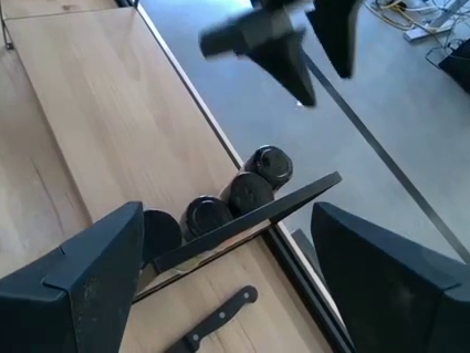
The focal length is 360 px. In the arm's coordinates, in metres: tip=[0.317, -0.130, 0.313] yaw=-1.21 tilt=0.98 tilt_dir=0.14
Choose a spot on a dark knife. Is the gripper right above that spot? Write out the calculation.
Dark knife: at (216, 314)
Going straight down, the gripper lands at: (110, 338)
Offset right in the picture ≈ 0.114 m
Offset up in the picture ≈ 0.028 m
Picture right, in the arm's axes = (cos(yaw), sin(yaw)) = (cos(-1.21), sin(-1.21)) = (0.353, -0.936)
Picture up, in the arm's axes = (-sin(yaw), cos(yaw)) = (0.936, 0.353)
Move = offset right × picture right + offset up × picture up = 0.114 × (0.353, -0.936) + 0.028 × (0.936, 0.353) = (0.066, -0.097) m
Goal = tip + move = (0.317, -0.130) + (0.066, -0.097) = (0.383, -0.227) m
Length of the move = √(0.066² + (-0.097)²) = 0.117 m
Lined up (within 0.02 m)? 0.117 ≥ 0.02, so no
